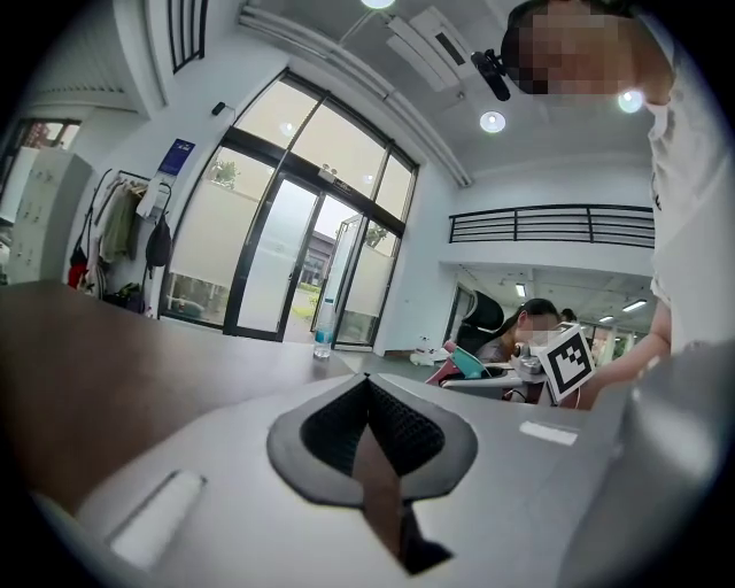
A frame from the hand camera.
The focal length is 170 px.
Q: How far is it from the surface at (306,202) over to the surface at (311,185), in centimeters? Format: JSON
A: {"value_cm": 28}
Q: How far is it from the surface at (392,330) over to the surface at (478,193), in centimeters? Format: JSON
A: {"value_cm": 389}
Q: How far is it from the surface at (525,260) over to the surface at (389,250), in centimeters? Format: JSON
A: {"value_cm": 261}
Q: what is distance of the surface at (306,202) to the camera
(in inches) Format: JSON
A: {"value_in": 91}
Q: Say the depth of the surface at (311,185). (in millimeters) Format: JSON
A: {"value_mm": 2270}
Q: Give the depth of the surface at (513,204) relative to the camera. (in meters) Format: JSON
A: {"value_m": 2.81}
